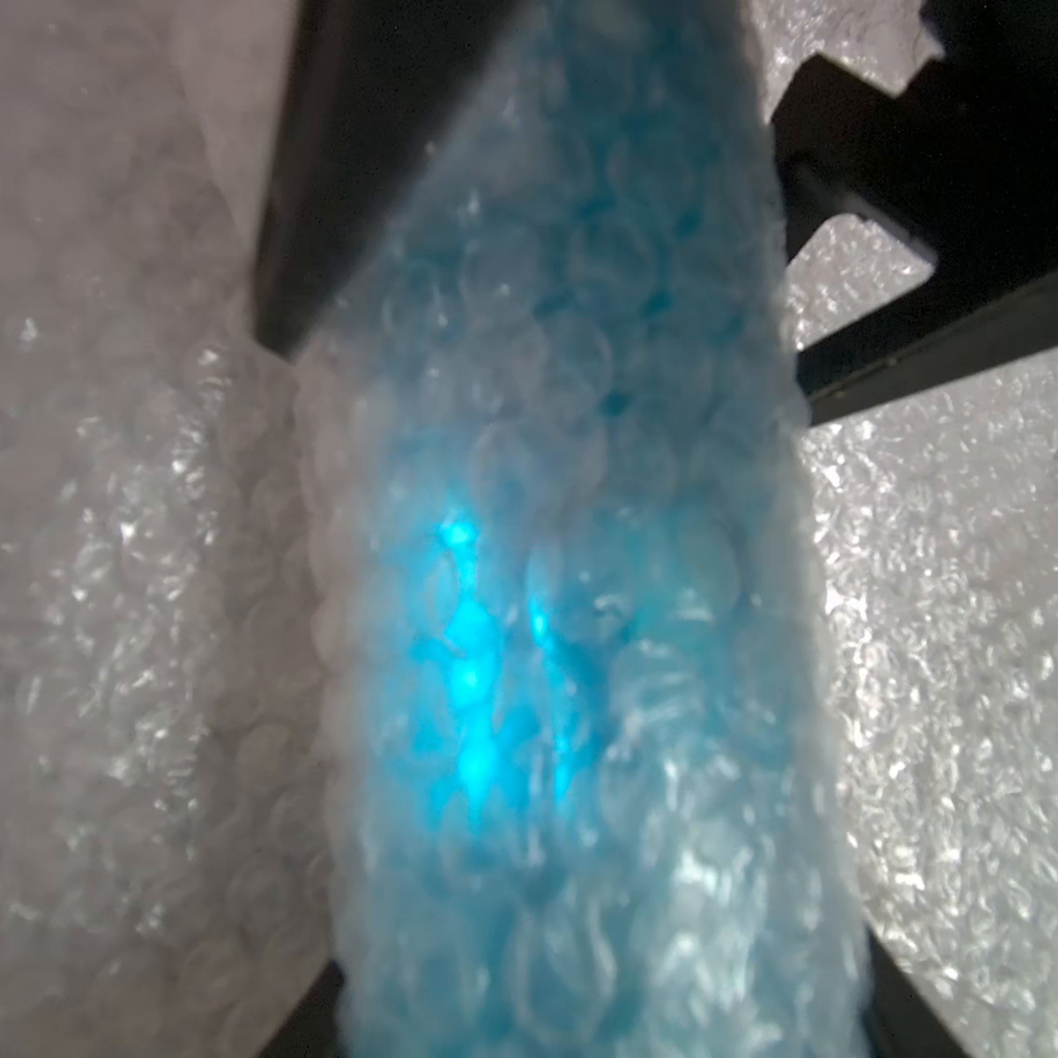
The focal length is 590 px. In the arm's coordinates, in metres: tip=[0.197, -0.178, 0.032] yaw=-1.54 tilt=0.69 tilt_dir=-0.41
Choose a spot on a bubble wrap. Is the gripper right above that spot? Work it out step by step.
Bubble wrap: pixel (53, 868)
Where the gripper would land: (571, 837)
Offset right in the image ≈ -0.079 m
Offset up in the image ≈ 0.004 m
Image right, in the arm's axes = (cos(yaw), sin(yaw)) = (cos(-1.54), sin(-1.54)) = (0.031, -1.000)
Image up, in the arm's axes = (-sin(yaw), cos(yaw)) = (1.000, 0.031)
Move = offset right × image right + offset up × image up = -0.079 × (0.031, -1.000) + 0.004 × (1.000, 0.031) = (0.002, 0.079) m
New position = tip + move = (0.197, -0.178) + (0.002, 0.079) = (0.199, -0.099) m
Length of the move = √(0.002² + 0.079²) = 0.079 m
Lined up (within 0.02 m)? 0.079 ≥ 0.02, so no
